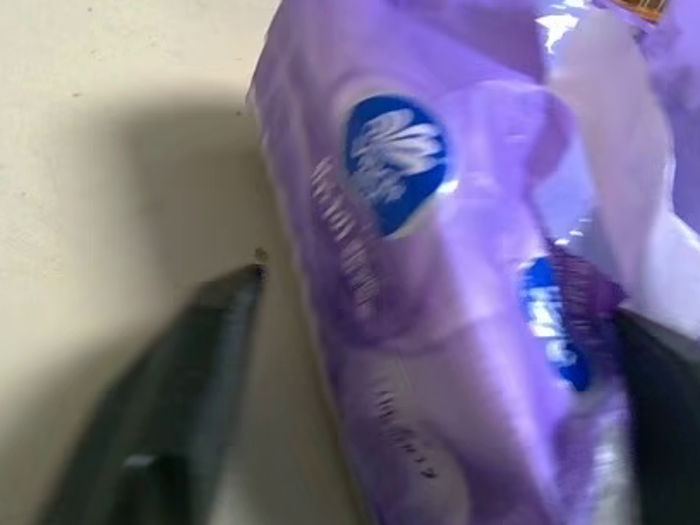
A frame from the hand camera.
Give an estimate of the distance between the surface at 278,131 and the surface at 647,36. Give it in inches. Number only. 2.9
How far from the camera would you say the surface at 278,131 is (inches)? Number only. 5.0
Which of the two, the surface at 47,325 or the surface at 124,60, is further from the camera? surface at 124,60
